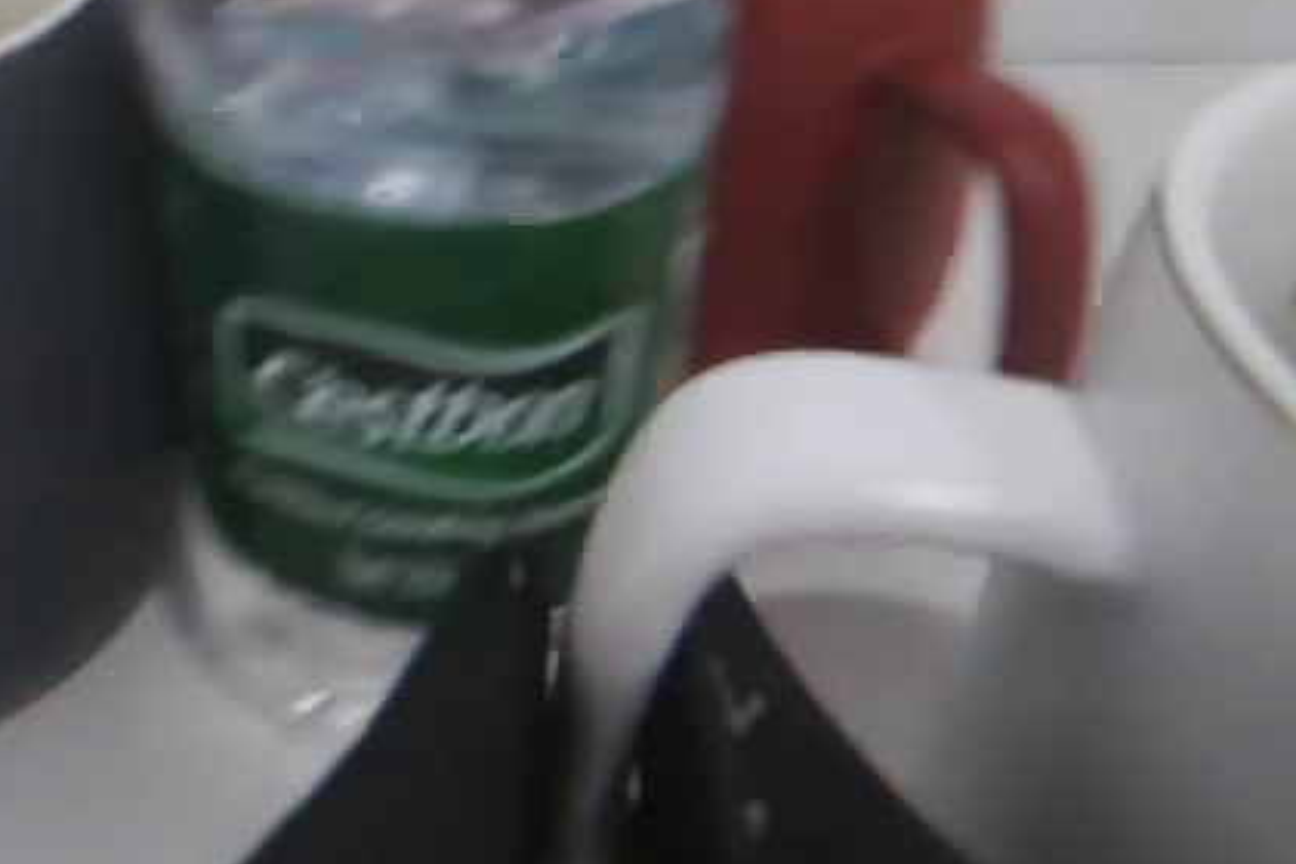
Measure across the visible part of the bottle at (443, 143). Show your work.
Physical span ≈ 5.4 cm
Edge pixels: (168, 143), (708, 143)
Span in the image = 708 - 168 = 540 px
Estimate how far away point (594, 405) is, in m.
0.155
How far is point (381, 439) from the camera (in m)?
0.152
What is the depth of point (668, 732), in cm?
9.4
